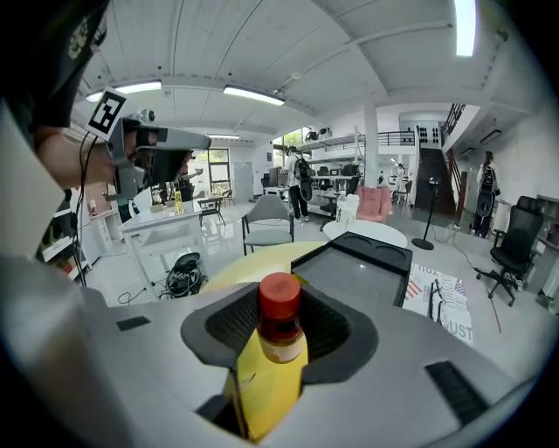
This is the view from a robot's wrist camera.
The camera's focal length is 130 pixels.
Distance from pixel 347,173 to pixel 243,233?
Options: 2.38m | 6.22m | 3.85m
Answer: 2.38m
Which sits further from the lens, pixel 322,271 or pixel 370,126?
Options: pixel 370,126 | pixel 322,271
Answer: pixel 370,126
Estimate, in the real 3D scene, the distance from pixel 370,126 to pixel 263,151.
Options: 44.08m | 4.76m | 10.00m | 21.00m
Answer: 4.76m
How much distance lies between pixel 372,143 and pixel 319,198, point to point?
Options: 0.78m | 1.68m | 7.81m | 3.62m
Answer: 1.68m
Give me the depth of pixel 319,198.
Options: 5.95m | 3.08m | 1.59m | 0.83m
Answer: 3.08m
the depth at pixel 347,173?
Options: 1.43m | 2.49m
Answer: 2.49m
